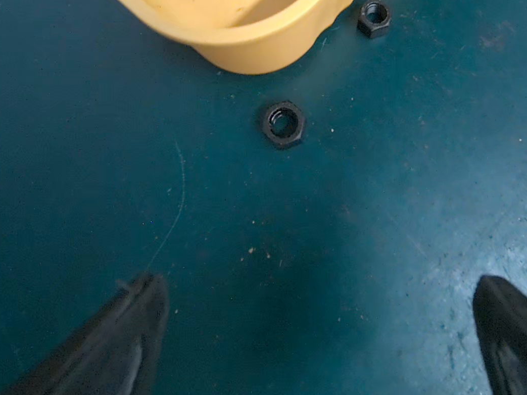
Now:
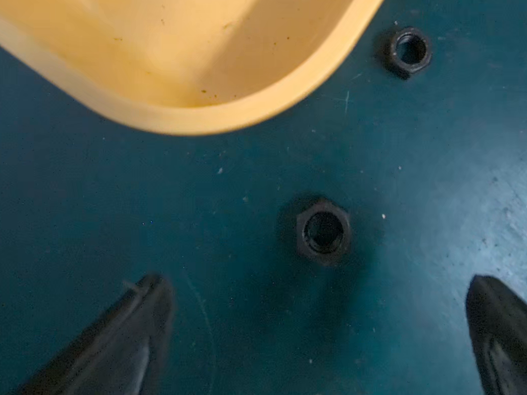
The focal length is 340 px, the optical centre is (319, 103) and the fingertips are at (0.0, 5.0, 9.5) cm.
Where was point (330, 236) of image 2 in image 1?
[287, 126]
